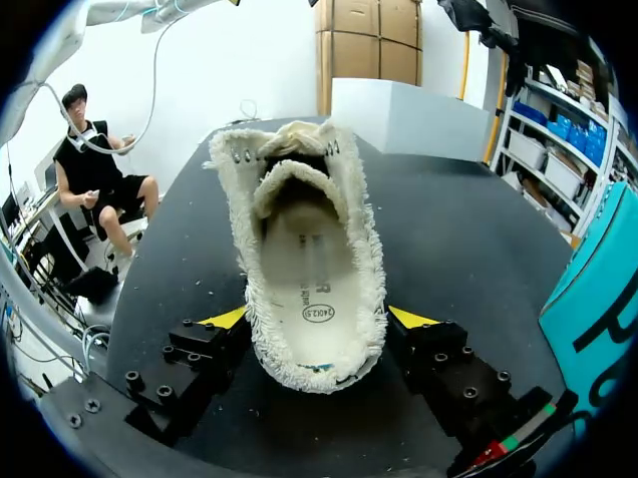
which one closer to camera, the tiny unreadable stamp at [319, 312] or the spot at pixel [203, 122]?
The tiny unreadable stamp at [319, 312]
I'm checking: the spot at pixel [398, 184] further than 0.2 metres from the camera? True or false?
True
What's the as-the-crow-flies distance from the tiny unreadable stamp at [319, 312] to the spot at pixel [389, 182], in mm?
Roughly 224 millimetres
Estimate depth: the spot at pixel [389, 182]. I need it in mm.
Roughly 273 millimetres
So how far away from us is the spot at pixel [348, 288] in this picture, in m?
Roughly 0.115 metres
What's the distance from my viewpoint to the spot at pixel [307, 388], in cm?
Roughly 7.2 centimetres
